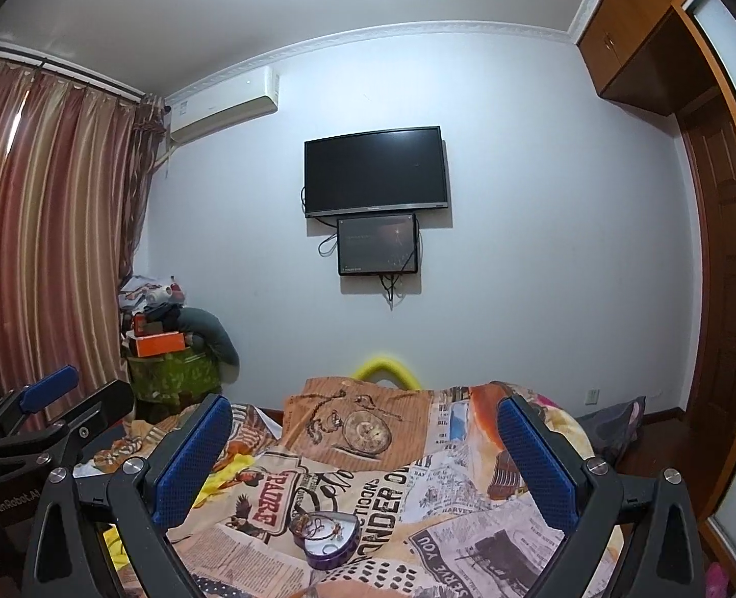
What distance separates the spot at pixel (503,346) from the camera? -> 150 centimeters.
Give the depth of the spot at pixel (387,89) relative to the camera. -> 151 centimeters.
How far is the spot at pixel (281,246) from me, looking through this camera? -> 171 centimeters.
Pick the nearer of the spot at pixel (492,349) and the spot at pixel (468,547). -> The spot at pixel (468,547).
